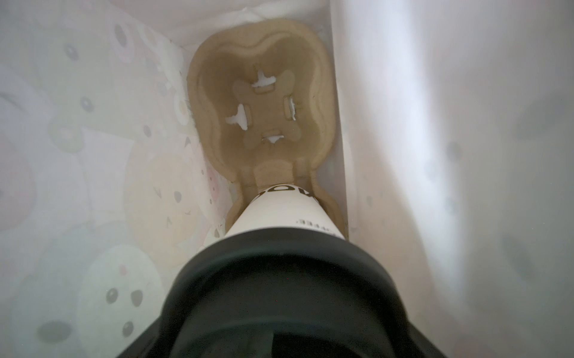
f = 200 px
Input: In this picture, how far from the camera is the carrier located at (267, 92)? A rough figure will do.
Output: approx. 0.15 m
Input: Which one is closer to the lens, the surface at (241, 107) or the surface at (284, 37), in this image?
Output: the surface at (284, 37)
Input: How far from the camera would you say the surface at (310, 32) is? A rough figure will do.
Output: approx. 0.12 m
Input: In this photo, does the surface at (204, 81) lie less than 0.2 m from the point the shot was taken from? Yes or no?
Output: yes
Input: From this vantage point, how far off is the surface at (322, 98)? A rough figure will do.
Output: approx. 0.13 m
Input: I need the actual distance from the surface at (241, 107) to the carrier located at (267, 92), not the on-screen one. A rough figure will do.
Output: approx. 0.02 m
